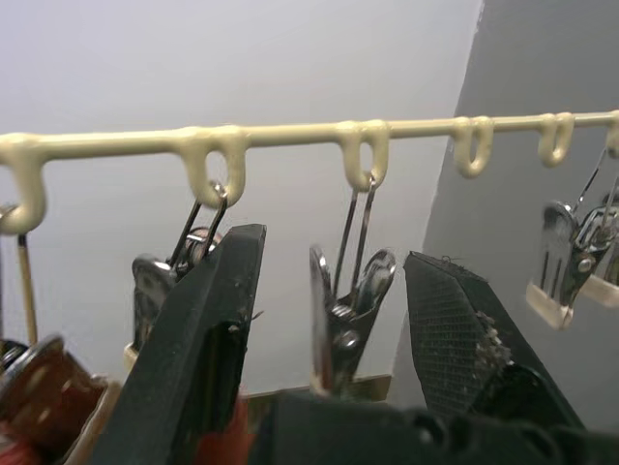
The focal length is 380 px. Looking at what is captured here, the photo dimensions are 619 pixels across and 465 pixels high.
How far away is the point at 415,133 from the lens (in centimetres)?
15.1

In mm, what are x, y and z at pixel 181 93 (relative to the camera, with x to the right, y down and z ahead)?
(-184, -198, 541)

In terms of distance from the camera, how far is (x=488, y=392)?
66mm

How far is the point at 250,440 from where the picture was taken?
0.063 meters

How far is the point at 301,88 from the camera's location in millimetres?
589

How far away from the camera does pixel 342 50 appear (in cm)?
58.5

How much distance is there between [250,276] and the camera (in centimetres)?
7.6

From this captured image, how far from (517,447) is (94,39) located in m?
0.600

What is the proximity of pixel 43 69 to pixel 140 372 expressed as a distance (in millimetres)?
574

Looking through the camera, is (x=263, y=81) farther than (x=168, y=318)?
Yes

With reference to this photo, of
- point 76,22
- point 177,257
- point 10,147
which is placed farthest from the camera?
point 76,22

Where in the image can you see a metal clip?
(346, 299)

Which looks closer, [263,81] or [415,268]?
[415,268]

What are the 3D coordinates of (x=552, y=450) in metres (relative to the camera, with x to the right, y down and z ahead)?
(0.034, 0.031, 0.053)

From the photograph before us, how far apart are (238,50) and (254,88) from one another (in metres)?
0.056

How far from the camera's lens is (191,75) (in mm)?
534

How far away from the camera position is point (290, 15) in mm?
543

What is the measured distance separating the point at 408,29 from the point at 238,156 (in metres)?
0.600
